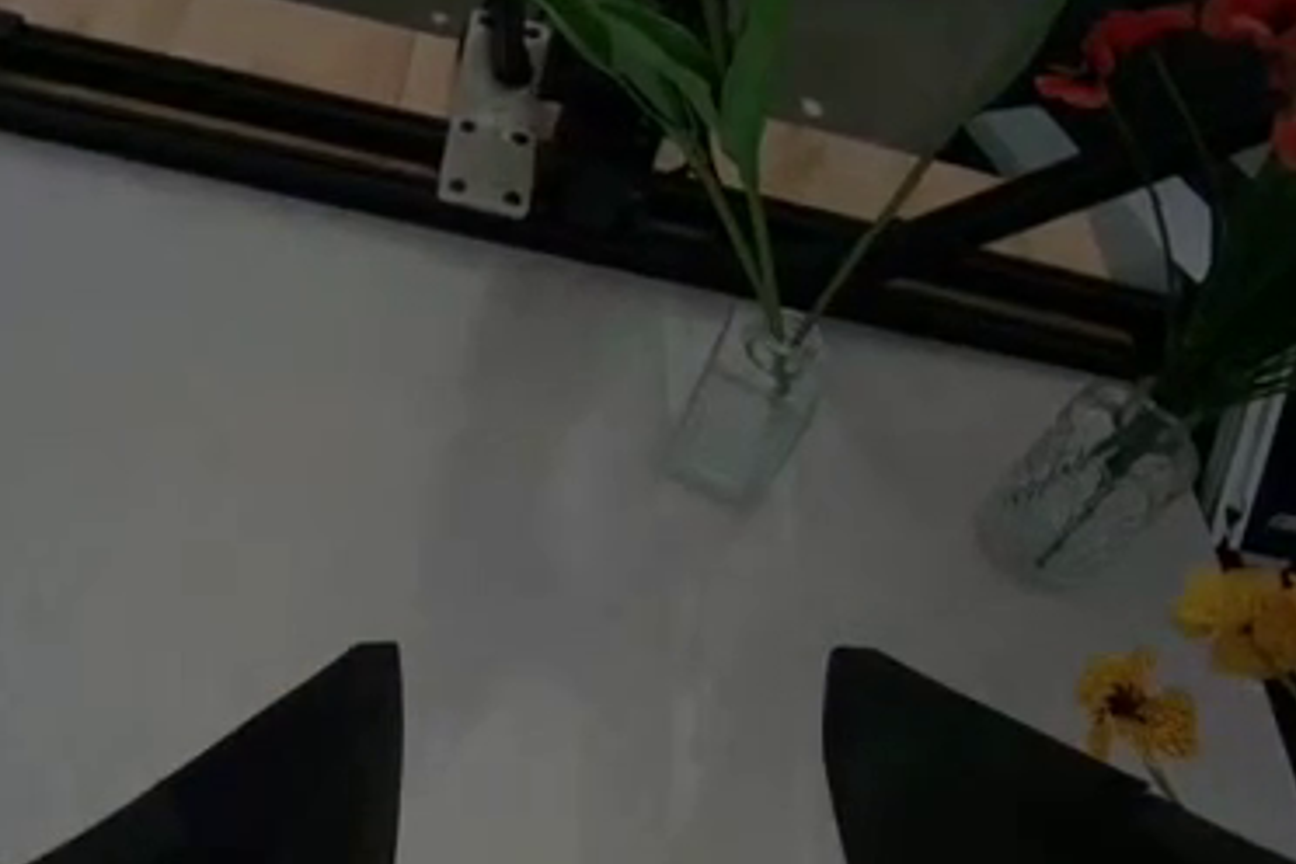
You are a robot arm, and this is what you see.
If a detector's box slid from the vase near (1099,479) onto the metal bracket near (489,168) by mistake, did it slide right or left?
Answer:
left
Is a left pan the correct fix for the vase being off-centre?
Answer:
no
